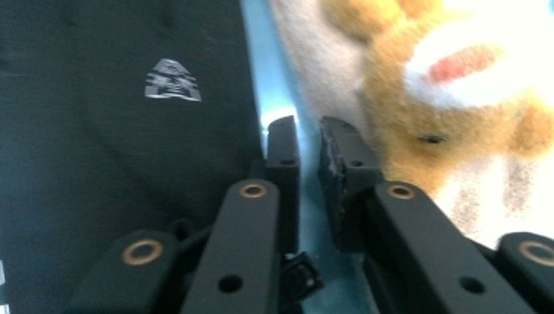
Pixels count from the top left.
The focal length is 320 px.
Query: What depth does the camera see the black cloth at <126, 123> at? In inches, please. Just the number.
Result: 4
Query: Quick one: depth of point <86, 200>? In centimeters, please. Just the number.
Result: 10
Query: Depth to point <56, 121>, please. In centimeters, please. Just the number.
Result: 10
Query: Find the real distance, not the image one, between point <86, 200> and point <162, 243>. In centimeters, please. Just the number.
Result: 5
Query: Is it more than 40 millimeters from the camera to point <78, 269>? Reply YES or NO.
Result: YES
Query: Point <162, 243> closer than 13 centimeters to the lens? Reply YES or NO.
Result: YES
